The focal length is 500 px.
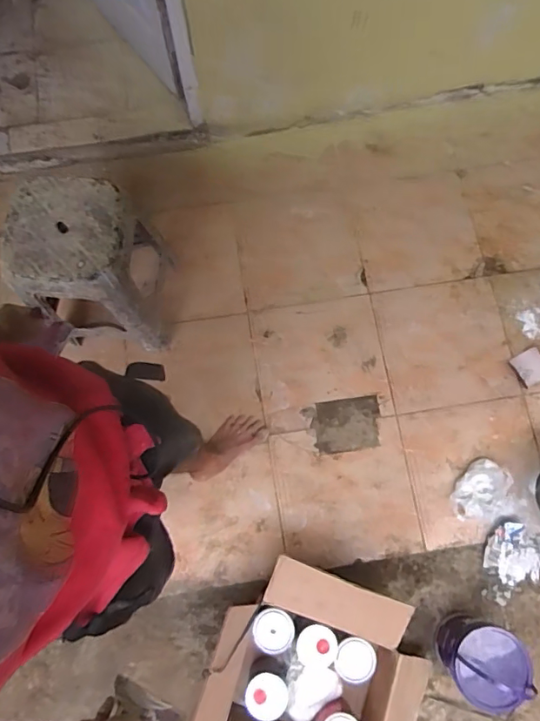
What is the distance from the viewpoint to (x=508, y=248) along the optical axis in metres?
1.677

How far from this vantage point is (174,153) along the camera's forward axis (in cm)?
177.8

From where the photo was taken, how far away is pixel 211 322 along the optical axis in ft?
5.333

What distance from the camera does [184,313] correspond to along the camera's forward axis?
162.8 centimetres

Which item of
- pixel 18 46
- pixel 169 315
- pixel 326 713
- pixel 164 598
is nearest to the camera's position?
pixel 326 713

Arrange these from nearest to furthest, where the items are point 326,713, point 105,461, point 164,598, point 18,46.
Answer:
point 105,461, point 326,713, point 164,598, point 18,46

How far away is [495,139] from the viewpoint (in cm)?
176.0

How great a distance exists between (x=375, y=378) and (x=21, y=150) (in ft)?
4.714

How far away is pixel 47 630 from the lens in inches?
17.77

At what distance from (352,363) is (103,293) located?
2.559 ft

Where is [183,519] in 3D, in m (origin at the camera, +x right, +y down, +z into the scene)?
(-0.253, 0.462, 1.463)

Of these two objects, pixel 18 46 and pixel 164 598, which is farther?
pixel 18 46

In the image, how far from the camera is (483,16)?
150.5cm

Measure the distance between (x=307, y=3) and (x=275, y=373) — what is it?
41.48 inches

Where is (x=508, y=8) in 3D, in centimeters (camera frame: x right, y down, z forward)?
(70.3, -103.9, 147.0)

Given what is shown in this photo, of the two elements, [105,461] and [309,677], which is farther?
[309,677]

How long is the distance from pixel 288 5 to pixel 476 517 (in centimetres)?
152.7

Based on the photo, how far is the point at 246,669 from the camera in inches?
51.21

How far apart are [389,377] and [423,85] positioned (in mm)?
1026

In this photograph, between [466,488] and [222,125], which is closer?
[466,488]

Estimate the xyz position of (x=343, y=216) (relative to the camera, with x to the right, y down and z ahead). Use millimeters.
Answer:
(253, -499, 1729)

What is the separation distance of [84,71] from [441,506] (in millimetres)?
1879

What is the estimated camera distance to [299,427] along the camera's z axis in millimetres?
1533
